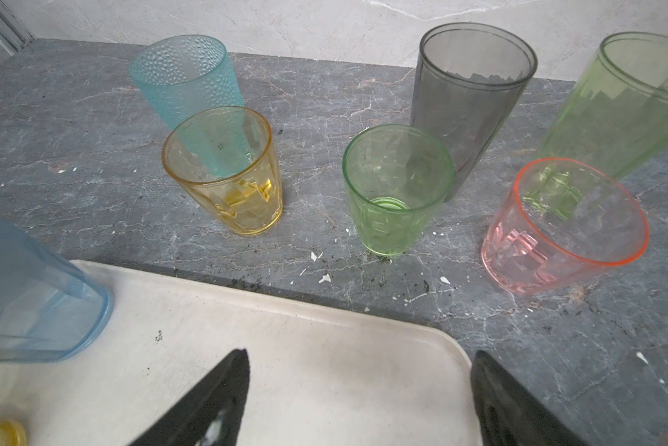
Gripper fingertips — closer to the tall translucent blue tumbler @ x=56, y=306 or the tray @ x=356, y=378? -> Nearer: the tray
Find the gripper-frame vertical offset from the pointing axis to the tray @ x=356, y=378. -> Down by 11.0 cm
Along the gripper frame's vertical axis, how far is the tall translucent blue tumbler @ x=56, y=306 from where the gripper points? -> Down by 4.8 cm
